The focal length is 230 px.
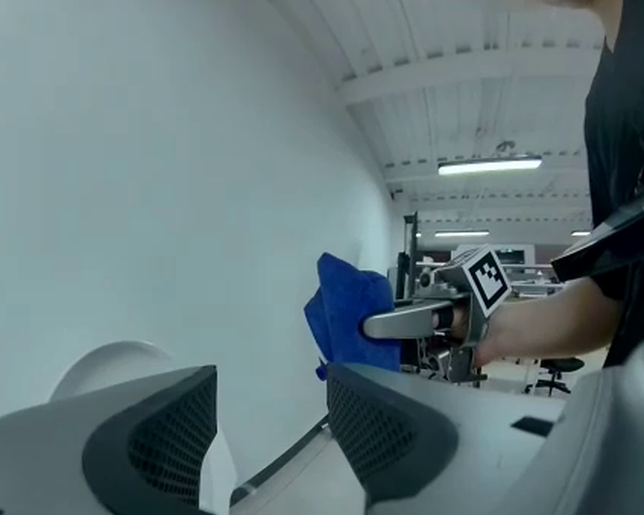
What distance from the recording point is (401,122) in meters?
1.856

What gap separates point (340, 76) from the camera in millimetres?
1437

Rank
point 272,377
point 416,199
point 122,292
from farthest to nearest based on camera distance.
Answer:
point 416,199 → point 272,377 → point 122,292

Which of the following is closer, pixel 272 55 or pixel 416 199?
pixel 272 55

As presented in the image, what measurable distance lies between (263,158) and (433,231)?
3550 mm

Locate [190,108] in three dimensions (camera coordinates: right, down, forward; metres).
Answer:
(-0.350, -0.423, 0.500)

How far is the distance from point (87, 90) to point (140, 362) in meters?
0.591

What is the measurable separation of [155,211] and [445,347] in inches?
22.59

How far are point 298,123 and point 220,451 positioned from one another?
1.297 meters

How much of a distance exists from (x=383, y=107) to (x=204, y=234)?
186.6 cm

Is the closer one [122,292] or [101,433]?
[101,433]

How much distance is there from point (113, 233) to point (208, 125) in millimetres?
422

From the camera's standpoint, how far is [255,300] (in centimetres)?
70.5

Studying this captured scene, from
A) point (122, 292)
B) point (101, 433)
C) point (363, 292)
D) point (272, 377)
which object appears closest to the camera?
point (101, 433)

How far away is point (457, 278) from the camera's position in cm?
25.3

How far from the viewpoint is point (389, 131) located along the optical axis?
1973 millimetres

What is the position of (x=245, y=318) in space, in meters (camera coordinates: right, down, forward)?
(-0.229, 0.189, 0.659)

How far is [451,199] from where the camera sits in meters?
3.013

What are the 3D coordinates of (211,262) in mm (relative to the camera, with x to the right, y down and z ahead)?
(-290, 13, 559)

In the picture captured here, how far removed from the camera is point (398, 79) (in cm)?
139.8

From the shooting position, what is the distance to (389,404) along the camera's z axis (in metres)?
0.077

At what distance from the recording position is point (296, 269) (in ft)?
3.046

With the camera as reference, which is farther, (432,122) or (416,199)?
(416,199)
